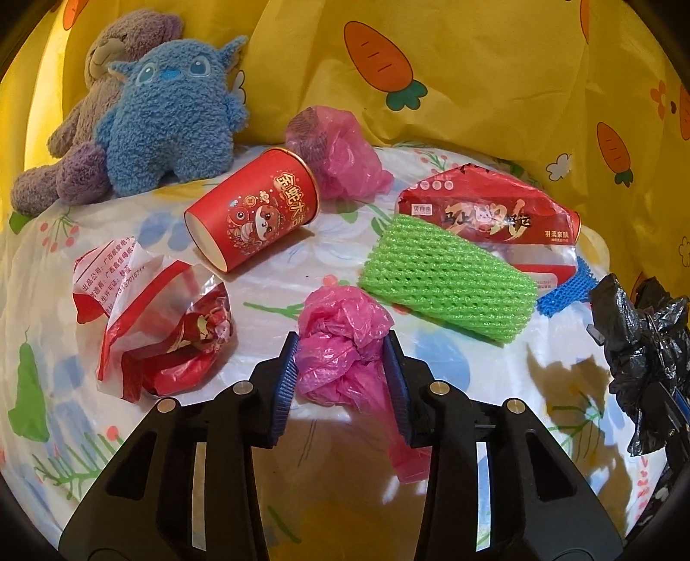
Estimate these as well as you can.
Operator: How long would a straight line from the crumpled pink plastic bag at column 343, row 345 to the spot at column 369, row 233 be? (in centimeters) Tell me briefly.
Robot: The distance is about 14.7cm.
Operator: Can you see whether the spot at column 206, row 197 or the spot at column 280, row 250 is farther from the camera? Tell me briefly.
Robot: I'd go with the spot at column 280, row 250.
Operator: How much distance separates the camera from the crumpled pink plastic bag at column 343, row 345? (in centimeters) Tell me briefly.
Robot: Estimated at 10.7cm.
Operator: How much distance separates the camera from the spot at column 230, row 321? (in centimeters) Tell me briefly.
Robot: 12.2cm, roughly.
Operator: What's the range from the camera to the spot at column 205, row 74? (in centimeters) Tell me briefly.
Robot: Depth: 20.9cm.
